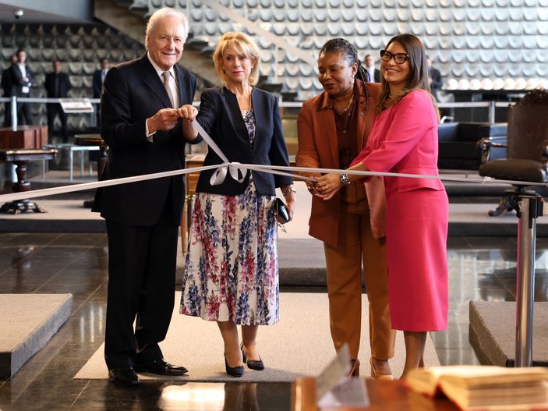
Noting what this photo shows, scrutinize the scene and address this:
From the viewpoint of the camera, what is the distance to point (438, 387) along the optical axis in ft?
6.02

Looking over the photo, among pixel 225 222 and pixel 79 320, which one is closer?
pixel 225 222

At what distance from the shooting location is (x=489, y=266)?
273 inches

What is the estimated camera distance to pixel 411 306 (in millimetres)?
3591

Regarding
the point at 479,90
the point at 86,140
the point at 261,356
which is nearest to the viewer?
the point at 261,356

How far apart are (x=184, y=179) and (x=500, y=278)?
306 centimetres

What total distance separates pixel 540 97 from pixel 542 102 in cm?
6

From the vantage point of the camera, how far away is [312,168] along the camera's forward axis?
385cm

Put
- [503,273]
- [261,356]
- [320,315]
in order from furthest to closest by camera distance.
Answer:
[503,273], [320,315], [261,356]

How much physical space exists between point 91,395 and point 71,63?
15695 mm

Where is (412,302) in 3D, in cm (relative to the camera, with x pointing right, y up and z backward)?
(53, -37, -359)

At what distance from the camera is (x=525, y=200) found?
3536 millimetres

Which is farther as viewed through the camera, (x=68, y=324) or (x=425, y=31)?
(x=425, y=31)

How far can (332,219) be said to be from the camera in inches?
153

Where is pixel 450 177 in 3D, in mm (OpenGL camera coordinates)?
(719, 114, -3822)

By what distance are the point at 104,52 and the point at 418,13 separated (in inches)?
244

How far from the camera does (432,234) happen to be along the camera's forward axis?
3.57 m

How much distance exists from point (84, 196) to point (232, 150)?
6862 mm

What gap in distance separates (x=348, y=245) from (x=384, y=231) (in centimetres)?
21

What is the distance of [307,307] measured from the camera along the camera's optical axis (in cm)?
548

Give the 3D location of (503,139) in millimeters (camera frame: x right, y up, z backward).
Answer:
(2644, 755, -10859)

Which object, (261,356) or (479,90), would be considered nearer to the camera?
(261,356)

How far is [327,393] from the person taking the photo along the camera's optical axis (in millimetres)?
1779
